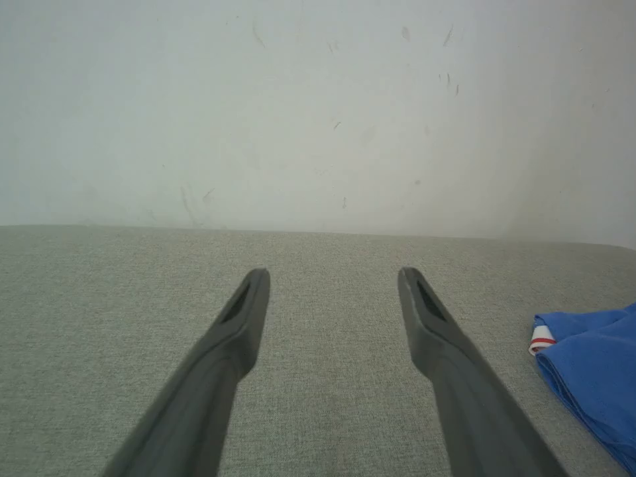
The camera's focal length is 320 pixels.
pixel (589, 454) range from camera = 18.6 cm
pixel (472, 34) / pixel (589, 454) distance = 51.4 cm
3D dist pixel (367, 437) to pixel (307, 34) = 47.7 cm
est. distance pixel (146, 18) to pixel (71, 222) = 35.5 cm
farther object (pixel (146, 18) | pixel (250, 257)) = pixel (146, 18)
pixel (307, 34) z distance from camera = 44.8 cm
depth at pixel (472, 34) = 45.2 cm
farther item, pixel (367, 437) vs pixel (71, 222) = pixel (71, 222)
